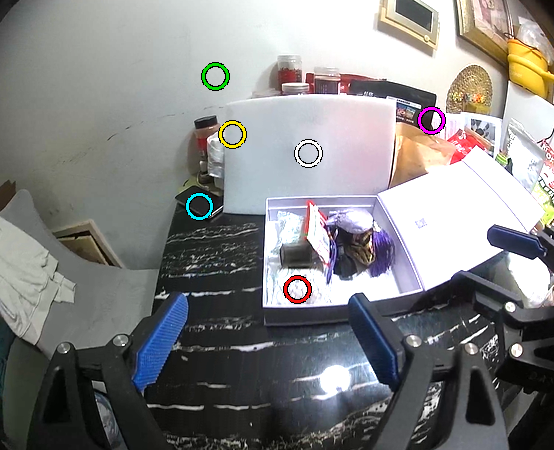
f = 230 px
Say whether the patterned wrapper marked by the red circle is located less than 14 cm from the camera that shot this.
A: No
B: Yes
A
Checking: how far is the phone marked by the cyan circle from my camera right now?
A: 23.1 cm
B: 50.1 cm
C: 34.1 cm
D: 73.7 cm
B
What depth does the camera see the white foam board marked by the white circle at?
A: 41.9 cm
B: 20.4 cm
A
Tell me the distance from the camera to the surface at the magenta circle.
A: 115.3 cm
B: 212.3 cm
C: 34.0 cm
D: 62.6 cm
C
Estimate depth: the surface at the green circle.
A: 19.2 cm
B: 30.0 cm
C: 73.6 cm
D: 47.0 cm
D
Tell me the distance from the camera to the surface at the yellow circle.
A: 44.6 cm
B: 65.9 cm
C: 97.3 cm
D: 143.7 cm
A
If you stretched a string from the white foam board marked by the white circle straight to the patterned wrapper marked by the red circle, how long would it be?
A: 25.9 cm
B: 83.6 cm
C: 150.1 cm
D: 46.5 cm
A
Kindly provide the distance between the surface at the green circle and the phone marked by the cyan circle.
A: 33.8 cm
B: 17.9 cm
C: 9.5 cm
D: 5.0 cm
A
